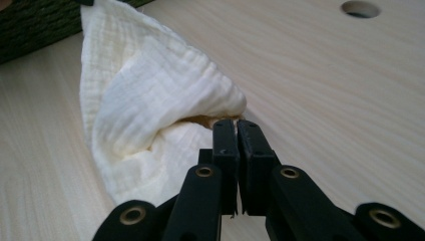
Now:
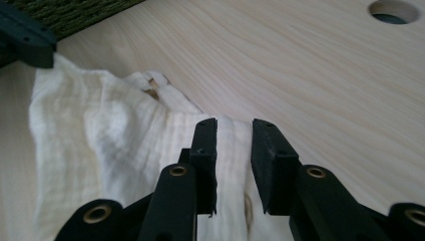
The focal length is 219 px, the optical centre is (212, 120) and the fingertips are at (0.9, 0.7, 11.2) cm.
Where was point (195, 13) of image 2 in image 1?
[199, 10]
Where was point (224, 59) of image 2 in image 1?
[225, 44]
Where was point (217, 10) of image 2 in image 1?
[217, 7]
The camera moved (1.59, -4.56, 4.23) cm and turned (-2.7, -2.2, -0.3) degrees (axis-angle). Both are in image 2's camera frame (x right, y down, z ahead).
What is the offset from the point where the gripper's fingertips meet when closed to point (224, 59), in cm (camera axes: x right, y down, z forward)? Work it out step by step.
Match in image 1: (225, 44)
Lens distortion: small
Without the rotation = (225, 44) rotated by (2.7, 2.2, 0.3) degrees = (234, 32)
Parallax in y = 32 - 59 = -27 px
Pixels from centre = 32 - 120 = -88 px
Depth = (focal length * move down - pixels from centre * move ahead) / parallax = (219 * (-4.56) - (-88) * 4.23) / (-27) = (-998.64 - (-372.24)) / (-27) = -626.4 / (-27) = 23.2 cm
Right of the camera = (x - centre x) * depth / focal length = (224 - 212) * 23.2 / 219 = 1.3 cm
Down from the camera = (y - centre y) * depth / focal length = (59 - 120) * 23.2 / 219 = -6.5 cm
From the fingertips = (right, down, depth) - fingertips = (1.3, -6.5, 23.2) - (0.9, 0.7, 11.2) = (0.4, -7.2, 12.0) cm
Is that point where the fingertips would close? no
